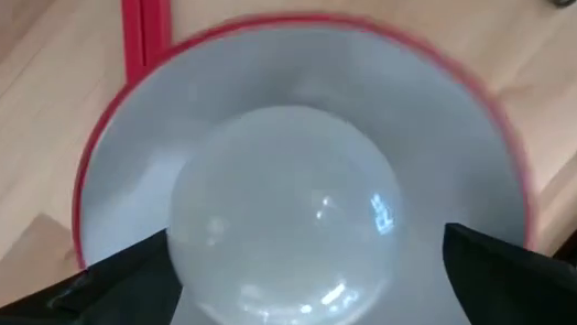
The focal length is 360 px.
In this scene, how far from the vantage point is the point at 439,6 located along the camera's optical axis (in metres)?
0.23

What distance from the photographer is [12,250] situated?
196mm

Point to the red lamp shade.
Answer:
(475, 176)

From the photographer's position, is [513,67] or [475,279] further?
[513,67]

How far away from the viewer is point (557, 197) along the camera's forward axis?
0.28m

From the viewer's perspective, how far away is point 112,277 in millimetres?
69

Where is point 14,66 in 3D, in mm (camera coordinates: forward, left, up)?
(180, 141, 49)

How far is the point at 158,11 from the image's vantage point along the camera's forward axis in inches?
7.35

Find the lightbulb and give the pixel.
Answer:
(282, 220)

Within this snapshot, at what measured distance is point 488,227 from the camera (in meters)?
0.10

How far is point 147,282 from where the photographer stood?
0.08m

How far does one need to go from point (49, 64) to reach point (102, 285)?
0.17 meters

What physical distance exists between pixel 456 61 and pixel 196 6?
0.17 metres

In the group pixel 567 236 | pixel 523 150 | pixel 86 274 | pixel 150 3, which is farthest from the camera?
pixel 567 236

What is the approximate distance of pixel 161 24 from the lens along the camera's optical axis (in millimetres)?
188

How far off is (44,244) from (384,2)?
24.6cm

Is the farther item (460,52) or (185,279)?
(460,52)

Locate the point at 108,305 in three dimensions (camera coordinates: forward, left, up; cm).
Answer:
(6.4, 3.4, -2.7)

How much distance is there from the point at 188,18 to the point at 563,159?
0.941ft
